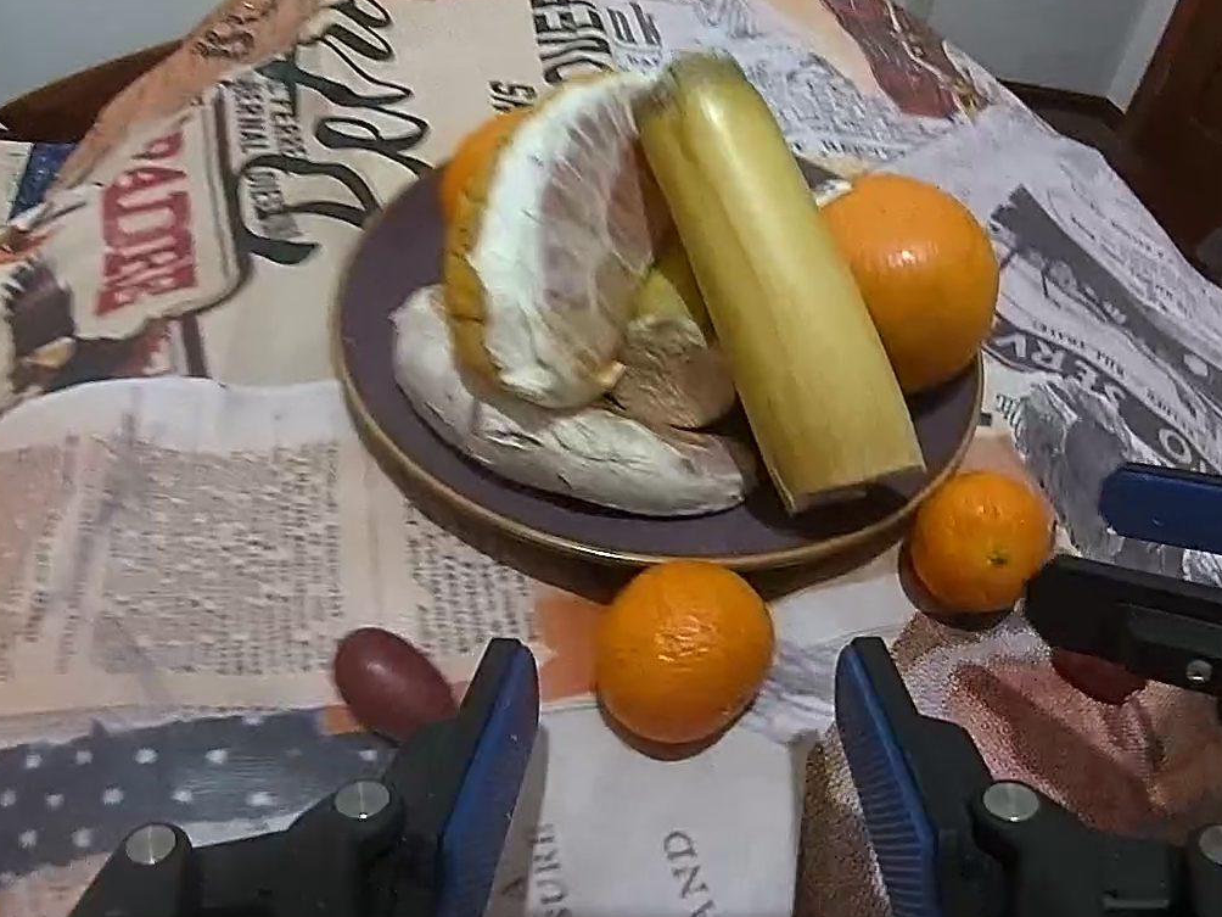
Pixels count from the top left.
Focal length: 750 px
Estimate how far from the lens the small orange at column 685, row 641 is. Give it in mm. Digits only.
136
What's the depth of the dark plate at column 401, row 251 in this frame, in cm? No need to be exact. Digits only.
21
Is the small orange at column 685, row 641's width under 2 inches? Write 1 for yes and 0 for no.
1
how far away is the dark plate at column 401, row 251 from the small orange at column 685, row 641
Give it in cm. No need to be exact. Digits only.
15
